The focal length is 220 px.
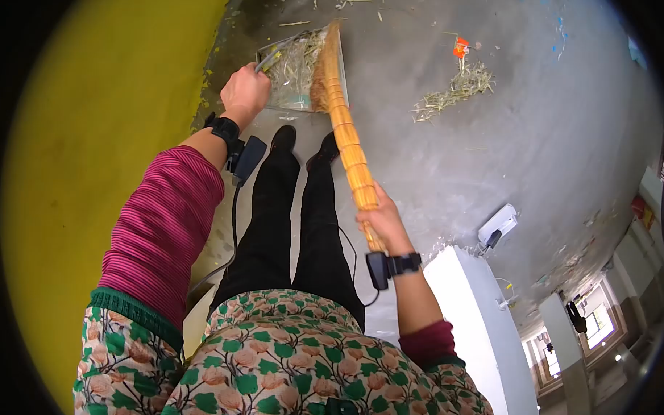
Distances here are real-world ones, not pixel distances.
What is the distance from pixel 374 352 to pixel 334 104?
494mm

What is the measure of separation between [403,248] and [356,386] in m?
0.258

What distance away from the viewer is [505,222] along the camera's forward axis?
1158 millimetres

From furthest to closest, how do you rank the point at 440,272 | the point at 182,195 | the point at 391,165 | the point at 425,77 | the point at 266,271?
the point at 440,272
the point at 391,165
the point at 425,77
the point at 266,271
the point at 182,195

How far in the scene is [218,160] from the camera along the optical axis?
0.769 ft

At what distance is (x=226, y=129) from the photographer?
0.246 meters

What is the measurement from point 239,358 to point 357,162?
0.396 meters

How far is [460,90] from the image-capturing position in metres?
0.729

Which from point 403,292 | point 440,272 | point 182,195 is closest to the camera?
point 182,195

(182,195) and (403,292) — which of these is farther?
(403,292)

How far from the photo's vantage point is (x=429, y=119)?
83.2 centimetres

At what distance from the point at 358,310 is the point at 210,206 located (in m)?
0.397

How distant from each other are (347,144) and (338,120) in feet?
0.224

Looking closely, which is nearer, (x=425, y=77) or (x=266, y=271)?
(x=266, y=271)

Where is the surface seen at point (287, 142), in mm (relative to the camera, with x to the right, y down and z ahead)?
(-177, -257, 847)

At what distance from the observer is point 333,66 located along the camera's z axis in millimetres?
507

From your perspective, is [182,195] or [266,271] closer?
[182,195]

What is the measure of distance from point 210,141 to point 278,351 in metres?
0.232

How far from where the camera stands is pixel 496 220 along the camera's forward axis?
114.4 centimetres

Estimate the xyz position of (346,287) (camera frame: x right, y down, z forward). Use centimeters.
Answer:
(3.6, 20.3, 53.9)

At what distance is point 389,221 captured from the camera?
1.252ft

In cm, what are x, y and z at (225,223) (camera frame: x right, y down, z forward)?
(-60.6, 9.0, 117.2)

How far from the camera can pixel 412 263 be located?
34.2 cm
